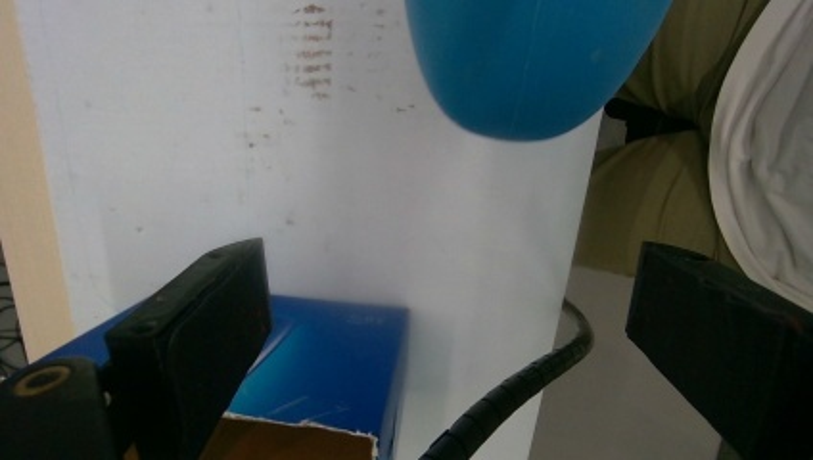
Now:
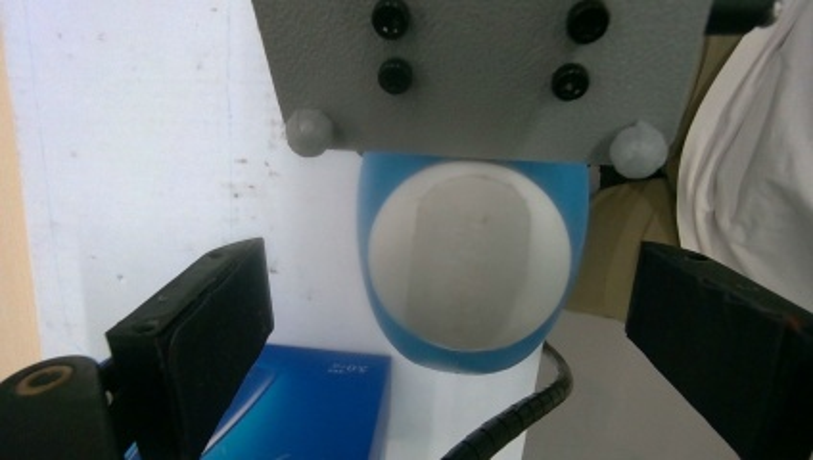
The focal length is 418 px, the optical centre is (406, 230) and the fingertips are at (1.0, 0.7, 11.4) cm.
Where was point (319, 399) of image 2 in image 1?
[337, 348]
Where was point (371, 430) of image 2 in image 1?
[387, 384]
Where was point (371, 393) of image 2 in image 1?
[387, 349]
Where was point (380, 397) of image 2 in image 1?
[397, 352]
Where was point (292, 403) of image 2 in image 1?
[310, 351]
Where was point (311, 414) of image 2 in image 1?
[329, 362]
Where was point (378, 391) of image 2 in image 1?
[395, 347]
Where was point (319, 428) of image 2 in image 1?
[337, 375]
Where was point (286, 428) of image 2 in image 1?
[305, 374]
